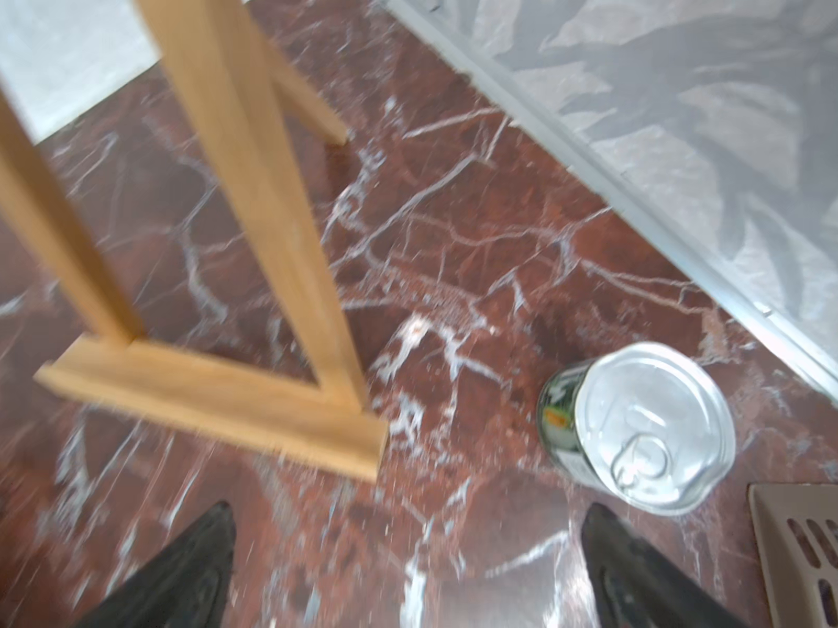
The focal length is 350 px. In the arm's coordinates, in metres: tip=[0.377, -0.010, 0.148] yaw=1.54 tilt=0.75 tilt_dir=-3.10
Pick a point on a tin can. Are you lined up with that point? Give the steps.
Tin can: at (643, 424)
Where the gripper would land, going straight down: (421, 463)
Error right in the image ≈ 0.111 m
Error up in the image ≈ 0.024 m
Image right, in the arm's axes = (cos(yaw), sin(yaw)) = (cos(1.54), sin(1.54)) = (0.031, 1.000)
Image up, in the arm's axes = (-sin(yaw), cos(yaw)) = (-1.000, 0.031)
Move = error right × image right + error up × image up = 0.111 × (0.031, 1.000) + 0.024 × (-1.000, 0.031) = (-0.021, 0.112) m
New position = tip + move = (0.377, -0.010) + (-0.021, 0.112) = (0.356, 0.102) m
Distance to move = √((-0.021)² + 0.112²) = 0.114 m
Lined up (within 0.02 m)? 0.114 ≥ 0.02, so no
